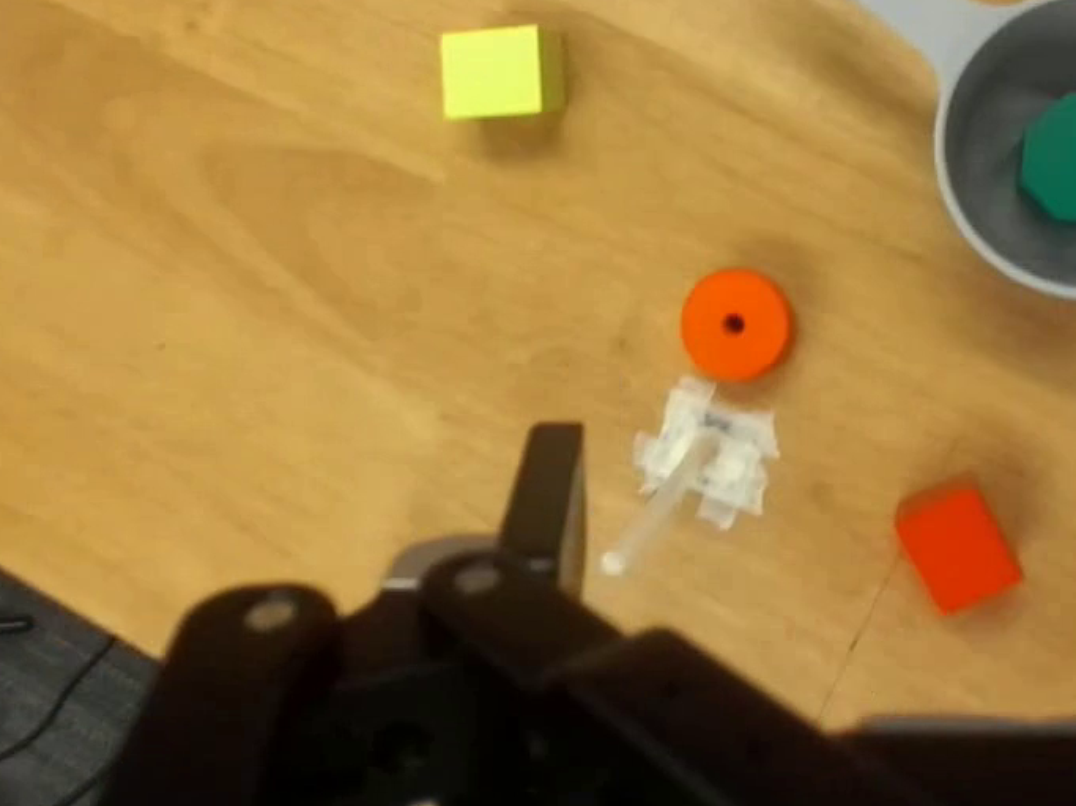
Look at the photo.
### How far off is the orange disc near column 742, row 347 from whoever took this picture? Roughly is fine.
approximately 37 centimeters

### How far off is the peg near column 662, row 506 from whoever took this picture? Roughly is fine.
approximately 34 centimeters

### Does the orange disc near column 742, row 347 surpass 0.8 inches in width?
yes

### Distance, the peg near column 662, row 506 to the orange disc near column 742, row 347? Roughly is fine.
approximately 6 centimeters

